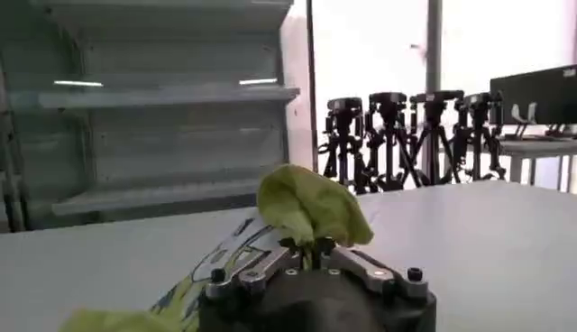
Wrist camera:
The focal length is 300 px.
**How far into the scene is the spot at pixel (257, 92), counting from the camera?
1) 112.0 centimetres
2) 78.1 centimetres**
1

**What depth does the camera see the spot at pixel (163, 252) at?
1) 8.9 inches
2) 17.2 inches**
2

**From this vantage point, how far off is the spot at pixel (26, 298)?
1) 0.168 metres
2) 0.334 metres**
2

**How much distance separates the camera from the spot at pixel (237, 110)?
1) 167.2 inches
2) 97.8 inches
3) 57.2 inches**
3

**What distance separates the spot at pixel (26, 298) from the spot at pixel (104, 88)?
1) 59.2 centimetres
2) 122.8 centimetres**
2

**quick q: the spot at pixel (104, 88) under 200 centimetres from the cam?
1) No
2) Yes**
2

